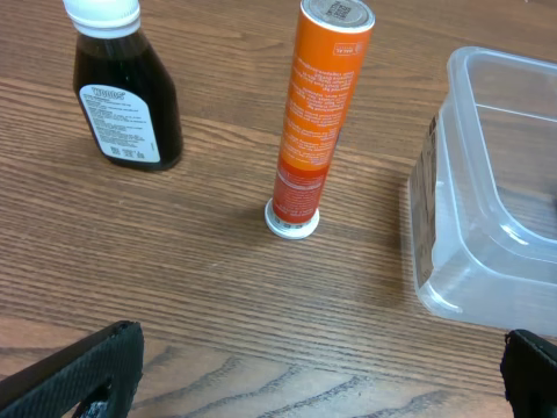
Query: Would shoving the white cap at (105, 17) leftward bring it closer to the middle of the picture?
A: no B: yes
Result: A
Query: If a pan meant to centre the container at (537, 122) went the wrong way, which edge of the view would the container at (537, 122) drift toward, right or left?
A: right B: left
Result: A
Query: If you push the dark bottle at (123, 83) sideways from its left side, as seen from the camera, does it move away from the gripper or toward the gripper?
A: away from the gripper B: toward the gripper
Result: B
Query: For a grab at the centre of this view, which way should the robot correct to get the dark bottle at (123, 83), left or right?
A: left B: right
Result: A
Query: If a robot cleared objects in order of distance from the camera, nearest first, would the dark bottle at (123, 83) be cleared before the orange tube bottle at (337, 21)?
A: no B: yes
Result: A
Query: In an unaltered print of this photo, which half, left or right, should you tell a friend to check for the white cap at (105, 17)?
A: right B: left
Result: B
